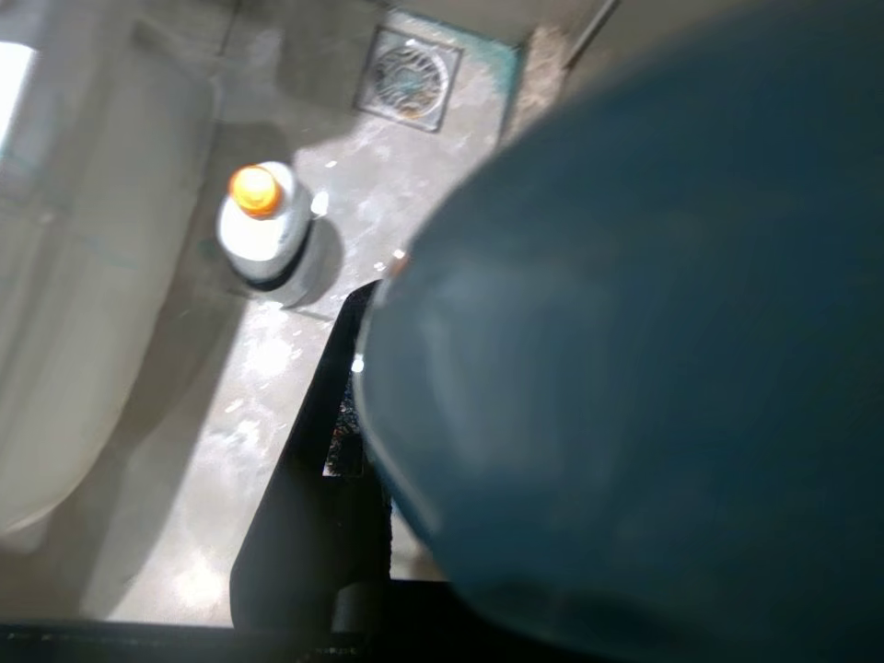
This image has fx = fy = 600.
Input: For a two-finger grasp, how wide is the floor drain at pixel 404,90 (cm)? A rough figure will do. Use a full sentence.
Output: To grasp the floor drain at pixel 404,90, the gripper must open about 10cm.
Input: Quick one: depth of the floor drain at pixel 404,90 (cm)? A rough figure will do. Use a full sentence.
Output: Looking through the camera, the floor drain at pixel 404,90 is about 65cm away.
